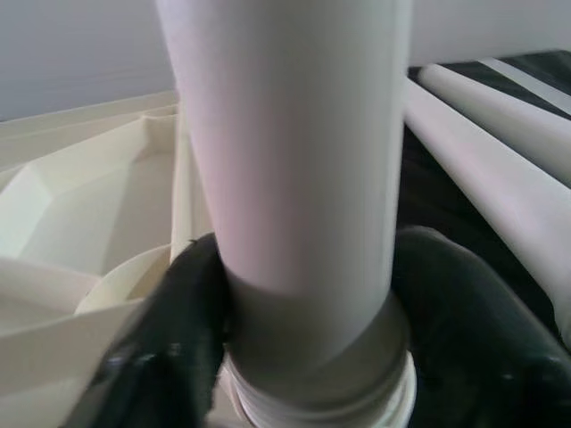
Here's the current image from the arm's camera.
### Kindly provide the distance between the surface at <242, 323> and the surface at <363, 240>.
[1] 1.6 centimetres
[2] 0.8 centimetres
[3] 3.1 centimetres
[4] 6.0 centimetres
[3]

### How much distance separates the camera from the surface at <380, 258>?
[1] 18.7 centimetres
[2] 9.3 centimetres
[3] 13.2 centimetres
[4] 6.5 centimetres
[4]

### At what distance from the camera does the surface at <242, 323> appear?
[1] 26.7 centimetres
[2] 3.8 centimetres
[3] 14.0 centimetres
[4] 7.3 centimetres
[4]

